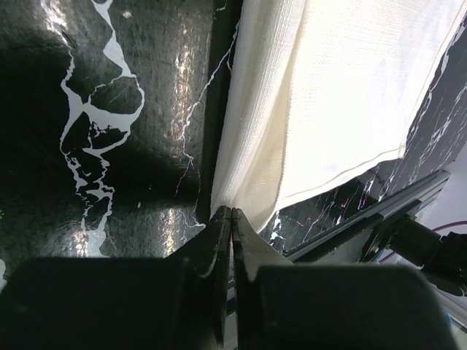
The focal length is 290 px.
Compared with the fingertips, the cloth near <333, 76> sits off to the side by 0.060 metres right.
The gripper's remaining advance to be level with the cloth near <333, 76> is 0.073 metres.
